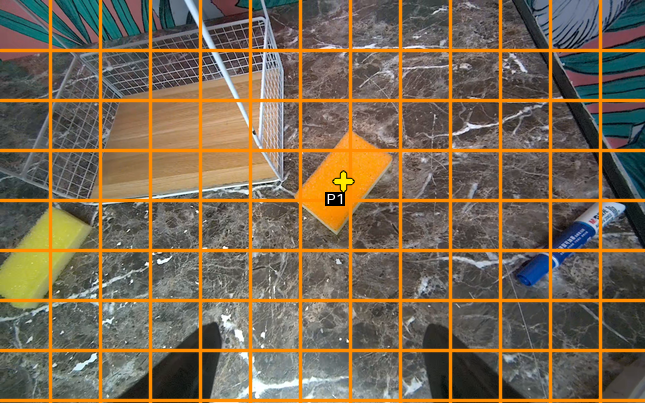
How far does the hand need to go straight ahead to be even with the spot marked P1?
21 centimeters
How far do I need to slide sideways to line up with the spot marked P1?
3 centimeters to the right
